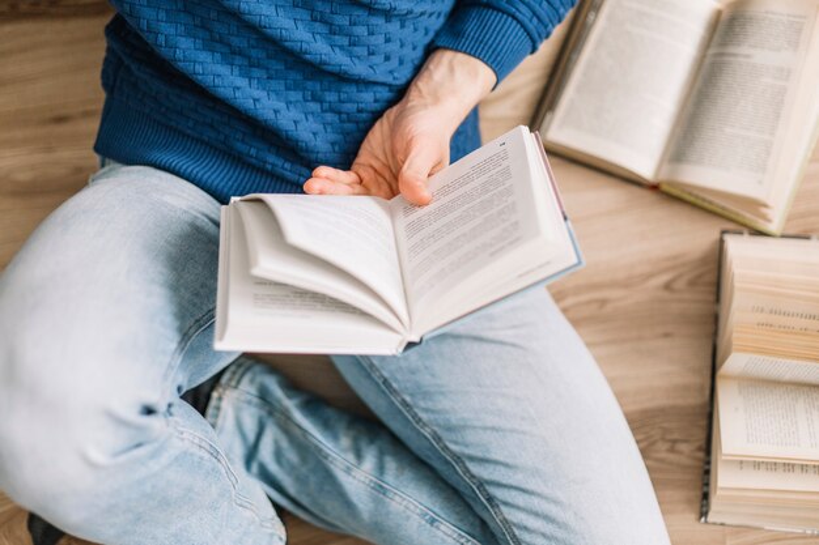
- For my depth test, please say which of the ribbed sleeve cuff and the spot at pixel x=334, y=324 is the farther object.
- The ribbed sleeve cuff
- how far away is the spot at pixel x=687, y=224 from the camera in this shot
I need it in centimetres.
- 118.4 centimetres
- Okay, the spot at pixel x=582, y=452 versus the spot at pixel x=783, y=383: which one's closer to the camera?
- The spot at pixel x=582, y=452
- How far is the ribbed sleeve cuff at x=487, y=38 to the spot at pixel x=687, y=224 in centimetres?
- 34.1 centimetres
- How far is the spot at pixel x=334, y=324 away from the spot at pixel x=783, y=383 in centimetres?
- 51.4 centimetres
